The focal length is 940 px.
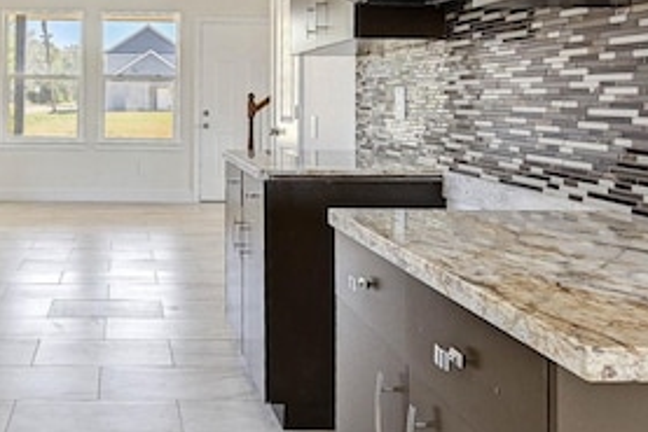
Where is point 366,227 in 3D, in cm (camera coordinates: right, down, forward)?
(7, 2, 172)

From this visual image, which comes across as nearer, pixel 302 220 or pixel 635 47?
pixel 635 47

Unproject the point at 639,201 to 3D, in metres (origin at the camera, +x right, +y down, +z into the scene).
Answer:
(0.61, -0.03, 1.91)

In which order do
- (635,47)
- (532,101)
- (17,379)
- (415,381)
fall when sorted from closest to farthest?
(415,381), (635,47), (532,101), (17,379)

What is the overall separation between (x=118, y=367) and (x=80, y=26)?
21.3 ft

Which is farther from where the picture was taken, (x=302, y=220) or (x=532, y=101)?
(x=302, y=220)

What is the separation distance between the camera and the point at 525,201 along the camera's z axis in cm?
242

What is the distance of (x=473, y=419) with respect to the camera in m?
1.22

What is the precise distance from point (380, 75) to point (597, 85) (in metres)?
1.90

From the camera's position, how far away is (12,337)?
13.6 ft

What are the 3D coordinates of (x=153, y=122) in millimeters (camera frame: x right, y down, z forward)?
(-1793, -981, 9725)

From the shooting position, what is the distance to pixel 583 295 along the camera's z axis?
45.0 inches

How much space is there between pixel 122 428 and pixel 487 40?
65.4 inches

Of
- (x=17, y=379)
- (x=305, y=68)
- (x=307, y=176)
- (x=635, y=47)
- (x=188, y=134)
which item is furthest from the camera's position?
(x=188, y=134)

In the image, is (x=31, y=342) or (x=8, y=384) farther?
(x=31, y=342)

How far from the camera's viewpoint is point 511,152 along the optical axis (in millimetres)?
2537

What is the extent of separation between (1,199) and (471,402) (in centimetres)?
891

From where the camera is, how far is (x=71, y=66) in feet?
31.1

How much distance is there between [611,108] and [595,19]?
8.3 inches

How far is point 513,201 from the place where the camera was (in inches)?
97.9

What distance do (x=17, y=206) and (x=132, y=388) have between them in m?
6.09

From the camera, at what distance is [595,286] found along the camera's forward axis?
1207 millimetres

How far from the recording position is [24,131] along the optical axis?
373 inches
